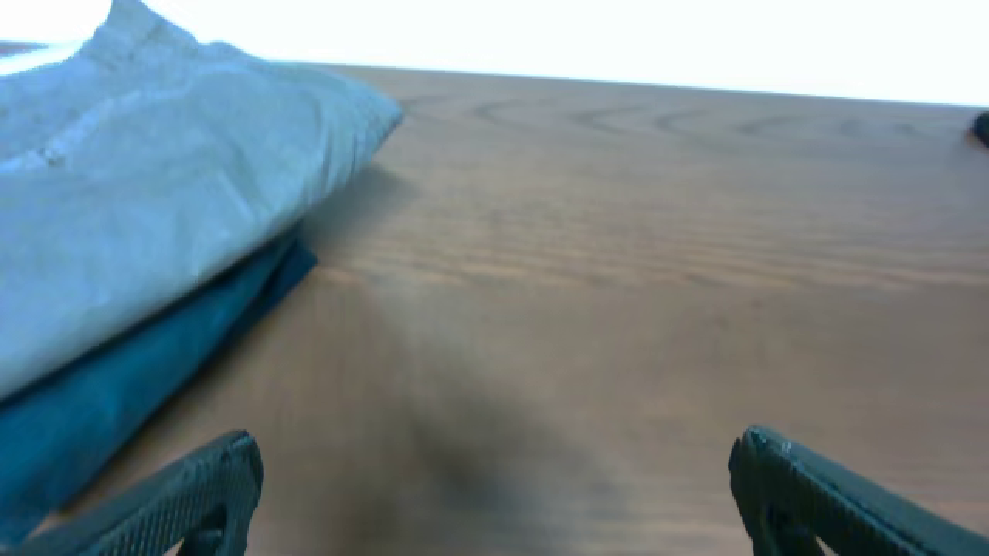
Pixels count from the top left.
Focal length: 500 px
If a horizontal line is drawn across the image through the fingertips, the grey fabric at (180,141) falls above it.
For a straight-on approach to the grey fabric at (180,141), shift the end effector 167 millimetres left and 22 millimetres up.
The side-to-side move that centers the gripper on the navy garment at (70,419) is 169 millimetres left.
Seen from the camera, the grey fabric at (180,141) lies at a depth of 261 millimetres.
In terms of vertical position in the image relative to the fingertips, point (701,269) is further up.
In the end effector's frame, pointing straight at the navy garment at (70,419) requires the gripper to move down.
